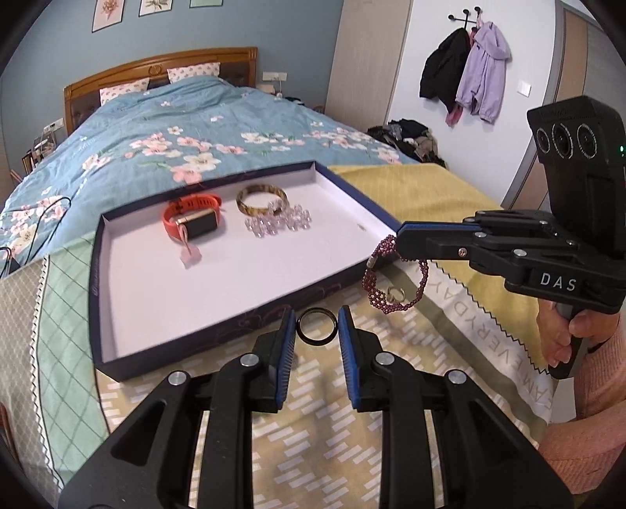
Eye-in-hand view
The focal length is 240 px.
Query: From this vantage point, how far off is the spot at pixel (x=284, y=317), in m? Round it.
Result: 0.11 m.
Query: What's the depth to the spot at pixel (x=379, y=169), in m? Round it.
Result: 0.41 m.
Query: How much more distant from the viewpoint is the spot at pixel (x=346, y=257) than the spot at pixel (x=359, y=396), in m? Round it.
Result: 0.17 m.
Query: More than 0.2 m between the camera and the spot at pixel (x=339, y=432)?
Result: No.
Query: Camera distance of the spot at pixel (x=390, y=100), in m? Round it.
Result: 1.69 m.
